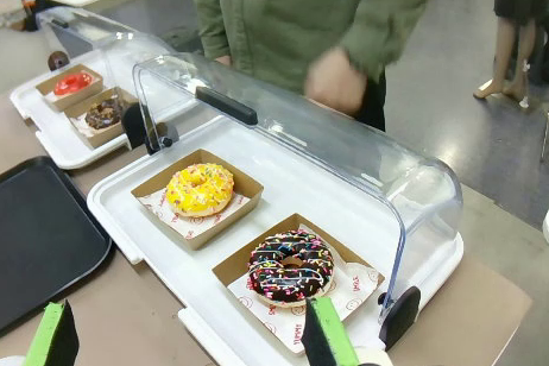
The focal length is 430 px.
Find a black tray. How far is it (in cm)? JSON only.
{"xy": [19, 239], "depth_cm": 60.8}
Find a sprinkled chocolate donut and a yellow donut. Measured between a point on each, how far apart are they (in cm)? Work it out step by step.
Sprinkled chocolate donut: pixel (291, 265), depth ≈ 44.0 cm
Yellow donut: pixel (199, 189), depth ≈ 56.9 cm
Offset across the image ≈ 12.7 cm
Depth offset = 56.9 - 44.0 = 12.9 cm
Straight-line distance = sqrt(offset across the image^2 + depth offset^2) = sqrt(12.7^2 + 12.9^2) = 18.1 cm
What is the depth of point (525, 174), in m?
1.521
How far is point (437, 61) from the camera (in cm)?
239.1
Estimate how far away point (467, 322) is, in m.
0.385
